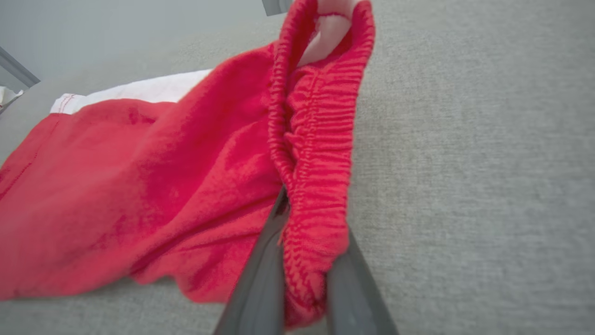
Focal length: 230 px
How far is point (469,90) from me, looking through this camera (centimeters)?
12.5 centimeters

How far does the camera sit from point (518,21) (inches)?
6.0 inches

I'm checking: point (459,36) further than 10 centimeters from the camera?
Yes

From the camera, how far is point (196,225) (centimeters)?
10.8 centimeters

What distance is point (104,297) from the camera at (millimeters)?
110 millimeters

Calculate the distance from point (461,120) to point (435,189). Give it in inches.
1.7 inches

